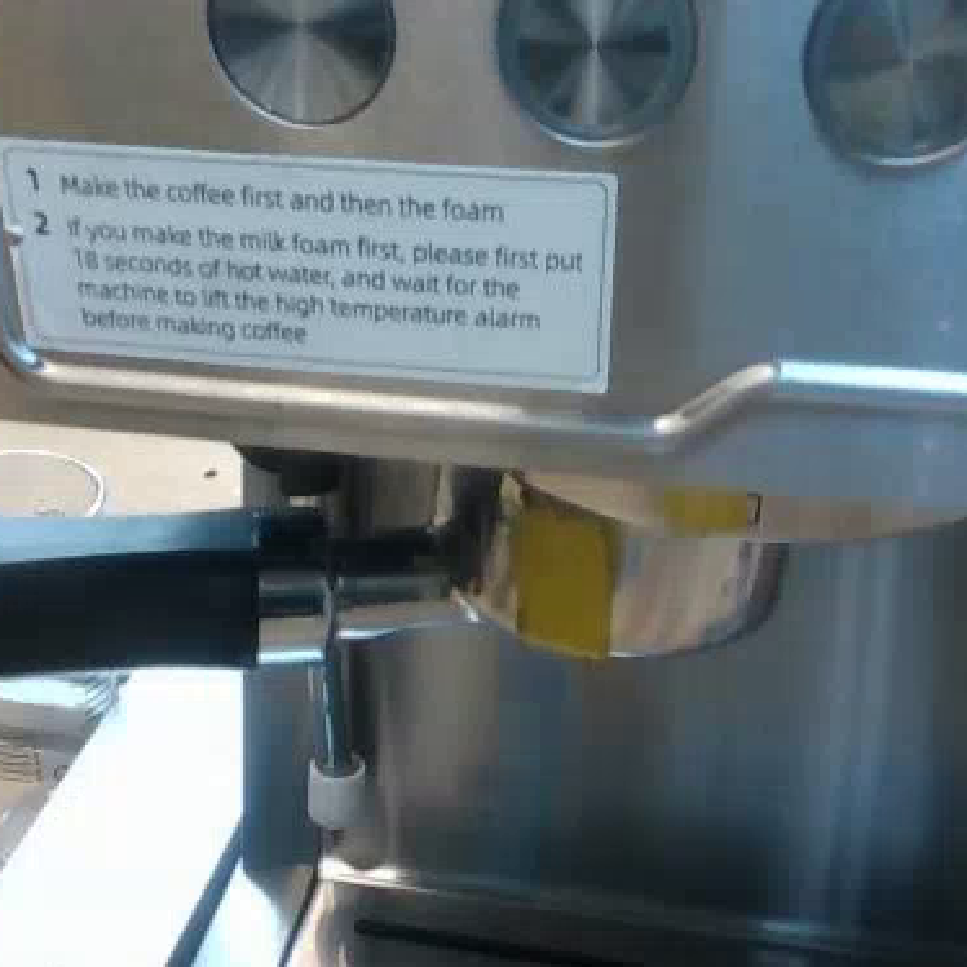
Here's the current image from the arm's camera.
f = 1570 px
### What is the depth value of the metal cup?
about 240 mm

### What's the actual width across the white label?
about 25 mm

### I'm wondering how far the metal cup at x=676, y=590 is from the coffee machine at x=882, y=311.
about 77 mm

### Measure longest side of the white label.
about 69 mm

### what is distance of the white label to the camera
about 177 mm

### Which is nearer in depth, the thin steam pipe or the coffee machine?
the coffee machine

